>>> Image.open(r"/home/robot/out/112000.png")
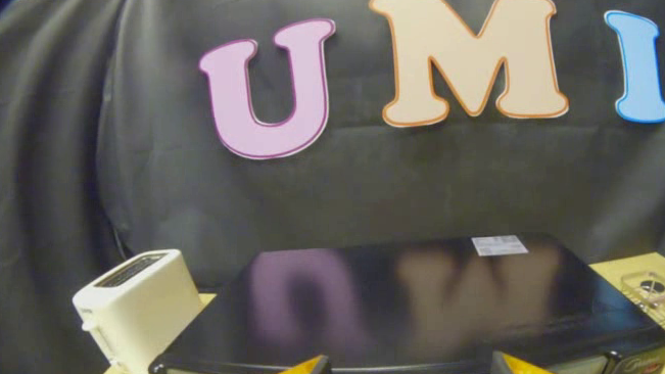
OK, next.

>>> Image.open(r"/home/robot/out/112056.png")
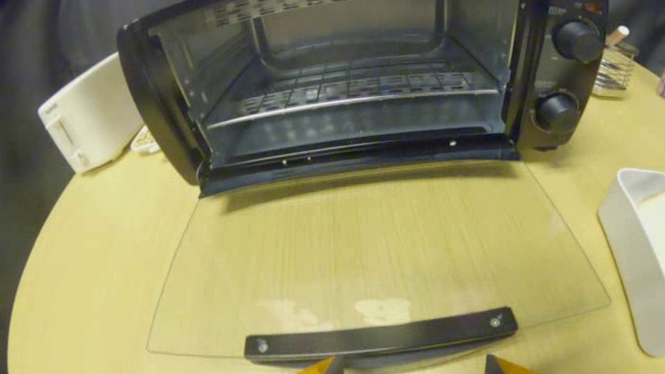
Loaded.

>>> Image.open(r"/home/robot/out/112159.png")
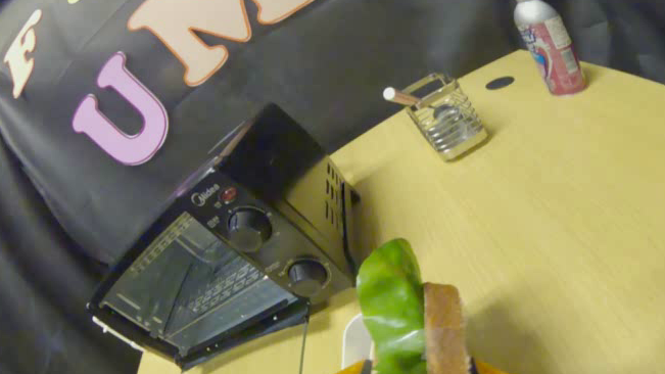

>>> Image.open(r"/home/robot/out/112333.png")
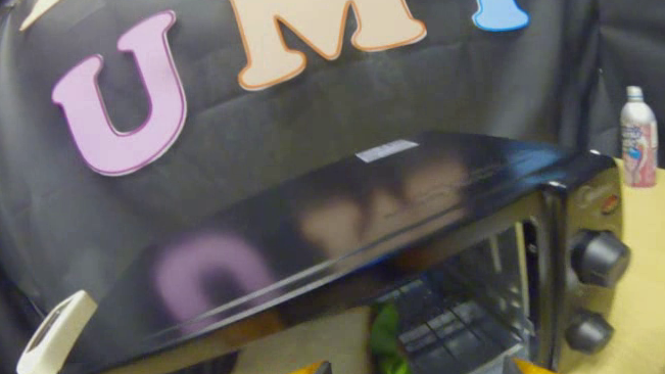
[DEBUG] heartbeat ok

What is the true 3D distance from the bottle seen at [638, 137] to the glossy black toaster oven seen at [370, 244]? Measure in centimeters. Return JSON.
{"answer_cm": 51.8}

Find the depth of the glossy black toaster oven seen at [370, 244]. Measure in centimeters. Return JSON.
{"answer_cm": 12.9}

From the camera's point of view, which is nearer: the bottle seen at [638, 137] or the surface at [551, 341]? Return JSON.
{"answer": "surface at [551, 341]"}

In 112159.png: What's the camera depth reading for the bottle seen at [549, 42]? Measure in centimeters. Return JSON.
{"answer_cm": 32.0}

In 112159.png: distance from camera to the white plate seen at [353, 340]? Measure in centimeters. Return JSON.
{"answer_cm": 21.5}

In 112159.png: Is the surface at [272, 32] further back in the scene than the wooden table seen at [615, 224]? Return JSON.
{"answer": true}

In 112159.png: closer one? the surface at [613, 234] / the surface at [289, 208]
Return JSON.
{"answer": "surface at [613, 234]"}

